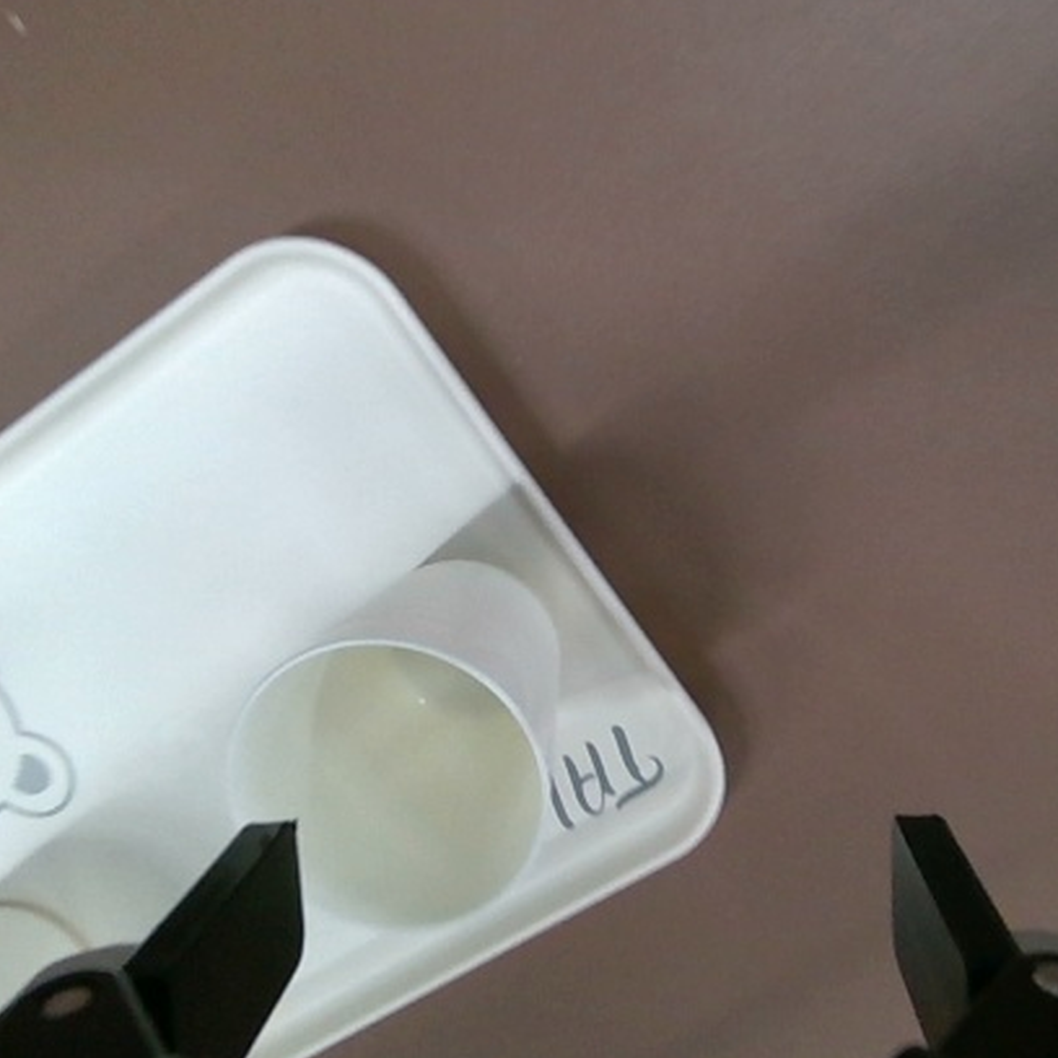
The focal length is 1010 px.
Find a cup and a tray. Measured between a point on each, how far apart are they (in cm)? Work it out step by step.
Cup: pixel (400, 737), depth ≈ 29.6 cm
Tray: pixel (53, 634), depth ≈ 31.7 cm
Difference in the image plane ≈ 12.0 cm
Depth difference = 31.7 - 29.6 = 2.1 cm
Distance = sqrt(difference in the image plane^2 + depth difference^2) = sqrt(12.0^2 + 2.1^2) = 12.2 cm
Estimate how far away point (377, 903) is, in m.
0.241
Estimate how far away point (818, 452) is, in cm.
29.1
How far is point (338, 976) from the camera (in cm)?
34.0
